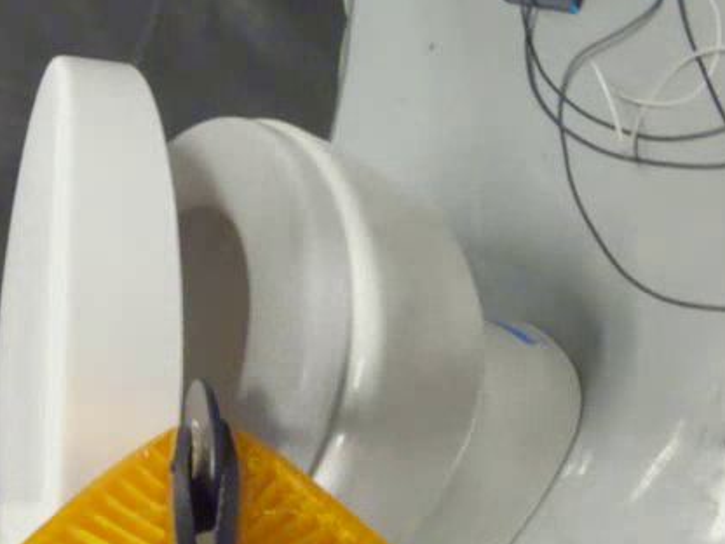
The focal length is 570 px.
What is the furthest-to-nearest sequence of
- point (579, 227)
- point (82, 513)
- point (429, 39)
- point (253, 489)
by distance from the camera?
point (429, 39)
point (579, 227)
point (253, 489)
point (82, 513)

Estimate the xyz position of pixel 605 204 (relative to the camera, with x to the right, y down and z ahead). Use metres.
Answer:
(0.240, -0.066, 0.517)

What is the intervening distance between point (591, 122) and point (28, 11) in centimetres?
72.8

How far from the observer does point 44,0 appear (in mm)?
617

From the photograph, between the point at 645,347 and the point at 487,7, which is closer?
the point at 645,347

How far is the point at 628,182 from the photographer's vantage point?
0.500 metres

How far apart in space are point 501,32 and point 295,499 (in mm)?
695

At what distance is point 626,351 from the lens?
0.467 metres

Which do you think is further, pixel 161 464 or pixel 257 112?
pixel 257 112

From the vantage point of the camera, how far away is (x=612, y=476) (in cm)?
43.5

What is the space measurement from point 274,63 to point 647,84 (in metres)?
0.598

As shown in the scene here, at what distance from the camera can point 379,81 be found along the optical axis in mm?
820

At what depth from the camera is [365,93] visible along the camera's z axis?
840 mm

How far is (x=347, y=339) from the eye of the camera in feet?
0.575

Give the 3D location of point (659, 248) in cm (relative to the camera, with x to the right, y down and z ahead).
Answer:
(27.1, -1.6, 46.5)

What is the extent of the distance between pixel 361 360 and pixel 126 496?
8.6cm

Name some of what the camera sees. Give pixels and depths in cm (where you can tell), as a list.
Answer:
- bowl (419, 335)
- floor (471, 91): 67.9 cm
- toilet lid (88, 283)
- seat (279, 265)

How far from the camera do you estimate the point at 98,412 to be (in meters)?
0.128
